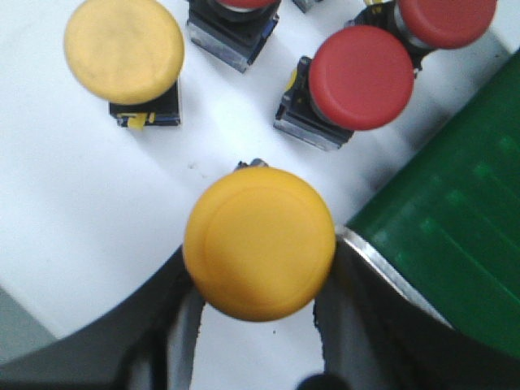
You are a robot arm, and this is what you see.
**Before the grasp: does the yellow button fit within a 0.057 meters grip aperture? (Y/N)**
Y.

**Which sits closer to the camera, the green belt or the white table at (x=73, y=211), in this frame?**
The green belt.

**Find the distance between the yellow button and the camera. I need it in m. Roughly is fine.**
0.10 meters.

